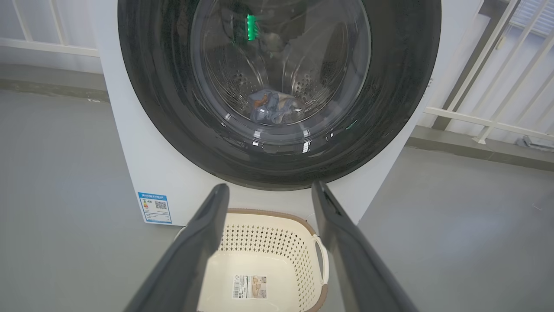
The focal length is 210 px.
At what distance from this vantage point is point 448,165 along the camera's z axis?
45.49 inches

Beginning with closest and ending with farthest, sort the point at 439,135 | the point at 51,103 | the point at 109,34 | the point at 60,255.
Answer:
the point at 109,34
the point at 60,255
the point at 51,103
the point at 439,135

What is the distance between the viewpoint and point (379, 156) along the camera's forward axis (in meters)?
0.451

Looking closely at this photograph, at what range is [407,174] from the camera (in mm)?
990

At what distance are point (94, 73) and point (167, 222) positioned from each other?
97.0 centimetres

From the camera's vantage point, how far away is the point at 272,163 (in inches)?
16.37

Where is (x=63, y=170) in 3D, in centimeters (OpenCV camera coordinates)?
(-67.1, 5.6, 63.5)

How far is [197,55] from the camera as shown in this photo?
0.346 metres

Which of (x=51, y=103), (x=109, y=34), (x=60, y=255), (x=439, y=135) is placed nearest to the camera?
(x=109, y=34)

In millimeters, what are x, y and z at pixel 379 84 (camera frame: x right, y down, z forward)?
(170, -112, 344)

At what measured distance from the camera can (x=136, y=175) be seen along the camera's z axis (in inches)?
17.69

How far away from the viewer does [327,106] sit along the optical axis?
15.88 inches

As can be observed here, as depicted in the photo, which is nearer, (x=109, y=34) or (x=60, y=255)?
(x=109, y=34)

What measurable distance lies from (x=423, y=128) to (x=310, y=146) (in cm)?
134.1

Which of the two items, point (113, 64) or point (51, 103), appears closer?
point (113, 64)

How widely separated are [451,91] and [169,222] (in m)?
1.634

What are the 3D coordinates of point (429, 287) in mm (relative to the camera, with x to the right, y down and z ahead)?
(401, 354, 533)

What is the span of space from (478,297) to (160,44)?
92.6cm

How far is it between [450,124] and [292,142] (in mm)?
1548

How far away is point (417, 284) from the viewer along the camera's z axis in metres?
0.536

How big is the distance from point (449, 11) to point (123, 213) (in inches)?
32.66

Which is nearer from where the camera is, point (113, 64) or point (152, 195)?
point (113, 64)

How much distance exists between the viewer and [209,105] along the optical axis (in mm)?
388
